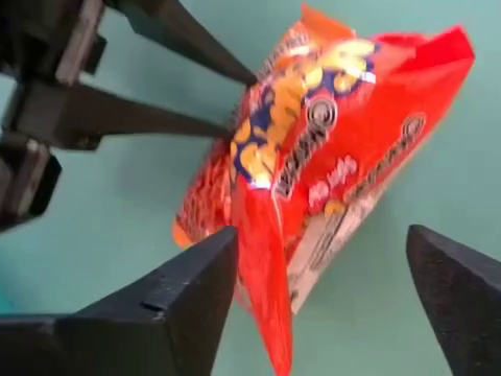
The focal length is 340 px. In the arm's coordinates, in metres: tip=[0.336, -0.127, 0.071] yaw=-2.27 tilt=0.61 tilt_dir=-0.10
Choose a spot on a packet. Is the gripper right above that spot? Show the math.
Packet: at (311, 179)
Where the gripper would land: (369, 242)
Offset right in the picture ~ -0.009 m
Offset up in the picture ~ 0.024 m
Picture right, in the arm's axes = (cos(yaw), sin(yaw)) = (cos(-2.27), sin(-2.27)) = (-0.644, -0.765)
Picture up, in the arm's axes = (-sin(yaw), cos(yaw)) = (0.765, -0.644)
Move = offset right * picture right + offset up * picture up = -0.009 * (-0.644, -0.765) + 0.024 * (0.765, -0.644) = (0.024, -0.009) m
Target = tip + move = (0.336, -0.127) + (0.024, -0.009) = (0.360, -0.136) m
Distance to move = sqrt(0.024**2 + (-0.009)**2) = 0.026 m
Lined up (within 0.02 m)? 0.026 >= 0.02, so no
